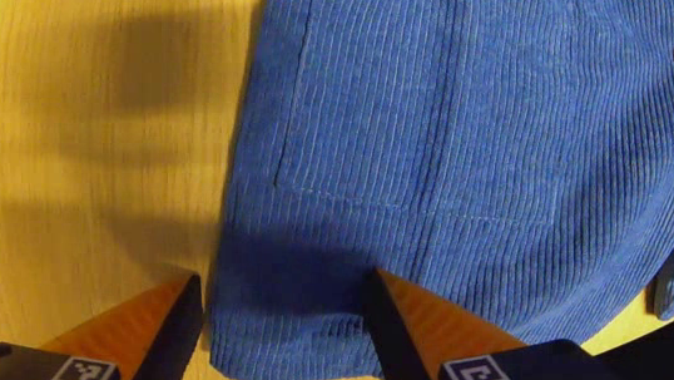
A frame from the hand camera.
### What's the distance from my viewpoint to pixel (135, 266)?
around 149 millimeters

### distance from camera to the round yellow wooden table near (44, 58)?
around 122 millimeters

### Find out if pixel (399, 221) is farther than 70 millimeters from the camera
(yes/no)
yes

